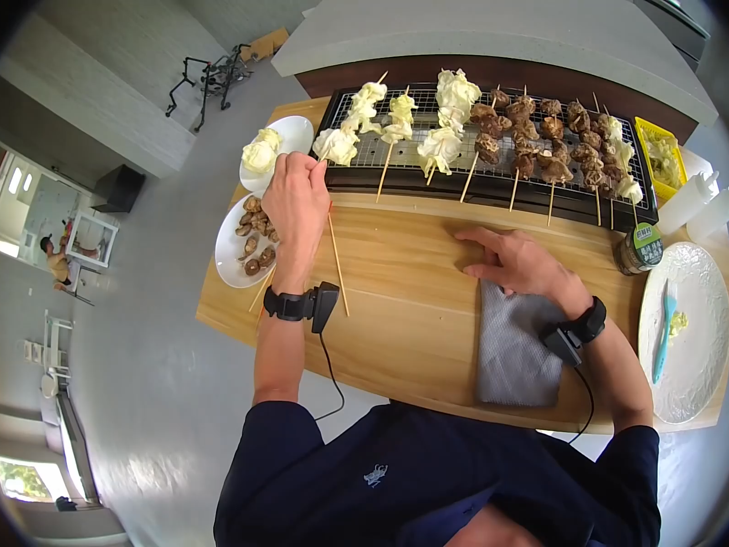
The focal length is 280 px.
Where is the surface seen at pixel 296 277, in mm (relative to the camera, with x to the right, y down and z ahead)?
(-85, 5, 345)

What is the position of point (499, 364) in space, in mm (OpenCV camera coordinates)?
(184, 125, 337)

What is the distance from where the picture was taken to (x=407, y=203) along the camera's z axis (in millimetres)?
454

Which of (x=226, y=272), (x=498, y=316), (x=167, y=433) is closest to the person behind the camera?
(x=498, y=316)

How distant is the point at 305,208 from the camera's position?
327 millimetres

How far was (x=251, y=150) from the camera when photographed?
21.18 inches

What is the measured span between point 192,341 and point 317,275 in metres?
1.70

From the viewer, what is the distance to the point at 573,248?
0.34m

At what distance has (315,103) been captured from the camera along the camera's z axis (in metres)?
0.60

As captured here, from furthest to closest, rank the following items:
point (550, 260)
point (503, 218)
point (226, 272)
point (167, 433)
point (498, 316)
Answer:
1. point (167, 433)
2. point (226, 272)
3. point (503, 218)
4. point (498, 316)
5. point (550, 260)

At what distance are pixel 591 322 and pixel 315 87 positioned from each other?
0.81m

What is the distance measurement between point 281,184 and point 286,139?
0.35 m

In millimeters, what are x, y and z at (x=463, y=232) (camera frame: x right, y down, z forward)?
(142, -60, 384)

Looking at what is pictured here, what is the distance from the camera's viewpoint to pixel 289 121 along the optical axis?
0.55 m

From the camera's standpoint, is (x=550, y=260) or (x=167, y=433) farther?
(x=167, y=433)

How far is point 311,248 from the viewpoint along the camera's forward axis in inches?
13.54

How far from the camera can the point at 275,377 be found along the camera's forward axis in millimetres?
348

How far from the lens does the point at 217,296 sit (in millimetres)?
549

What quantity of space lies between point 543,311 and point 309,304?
0.33 metres

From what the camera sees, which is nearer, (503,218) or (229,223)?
(503,218)

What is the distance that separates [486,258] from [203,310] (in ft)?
1.93

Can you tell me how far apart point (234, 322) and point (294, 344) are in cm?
22.6

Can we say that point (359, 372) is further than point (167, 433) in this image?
No
